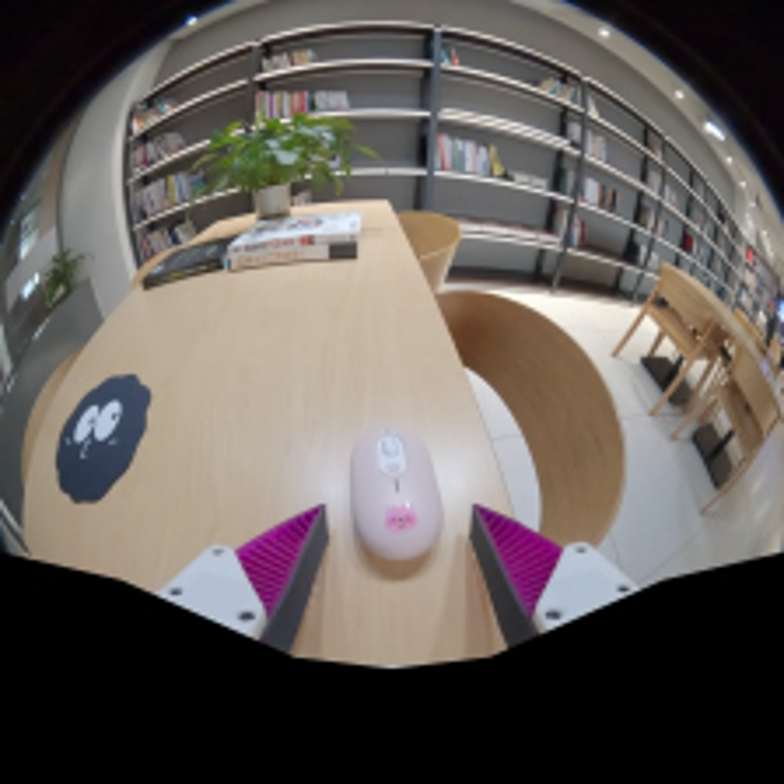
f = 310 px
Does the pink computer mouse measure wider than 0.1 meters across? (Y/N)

N.

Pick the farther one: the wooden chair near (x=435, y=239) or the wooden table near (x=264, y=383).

The wooden chair.

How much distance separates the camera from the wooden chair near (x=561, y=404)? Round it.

0.39 meters.

